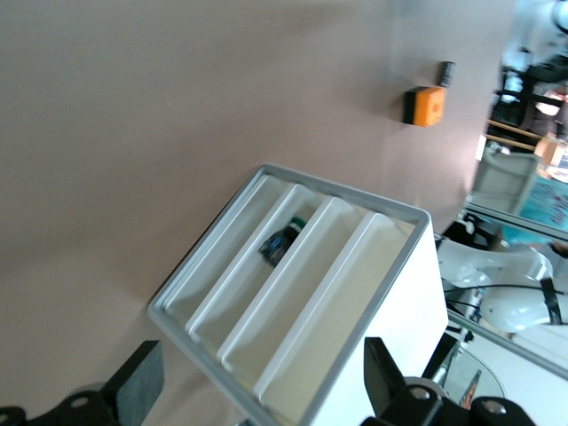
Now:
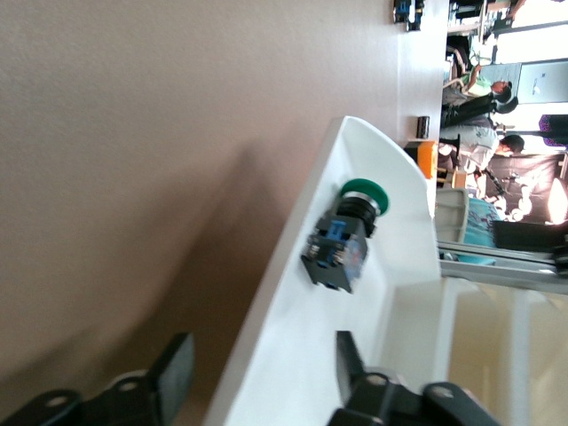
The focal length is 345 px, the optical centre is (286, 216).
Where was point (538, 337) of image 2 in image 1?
[371, 248]
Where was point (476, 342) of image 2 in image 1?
[328, 245]
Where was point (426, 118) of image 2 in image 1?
[448, 64]
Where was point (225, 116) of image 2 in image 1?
[117, 34]
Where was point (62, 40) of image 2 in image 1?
out of view
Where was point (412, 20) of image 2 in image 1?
out of view
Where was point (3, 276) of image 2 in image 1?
out of view
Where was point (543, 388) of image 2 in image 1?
[353, 282]
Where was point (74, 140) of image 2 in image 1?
out of view
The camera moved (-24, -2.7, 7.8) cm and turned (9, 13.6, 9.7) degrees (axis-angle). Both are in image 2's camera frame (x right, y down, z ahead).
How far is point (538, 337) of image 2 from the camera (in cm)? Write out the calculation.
In image 1: (371, 248)
Lens distortion: small
With the camera's turn undone = (371, 248) rotated by (-9, -13.6, -9.7) degrees = (297, 294)
Parallax in x = 297 - 538 = -241 px
Pixels from centre = 297 - 286 = 11 px
Depth = (focal length * move right - pixels from centre * move ahead) / parallax = (345 * (-24) - 11 * 7.8) / (-241) = (-8280 - 85.8) / (-241) = -8365.8 / (-241) = 34.7 cm
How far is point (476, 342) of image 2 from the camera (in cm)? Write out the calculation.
In image 1: (328, 245)
Lens distortion: small
With the camera's turn undone = (328, 245) rotated by (-9, -13.6, -9.7) degrees = (255, 300)
Parallax in x = 255 - 476 = -221 px
Pixels from centre = 255 - 286 = -31 px
Depth = (focal length * move right - pixels from centre * move ahead) / parallax = (345 * (-24) - (-31) * 7.8) / (-221) = (-8280 - (-241.8)) / (-221) = -8038.2 / (-221) = 36.4 cm
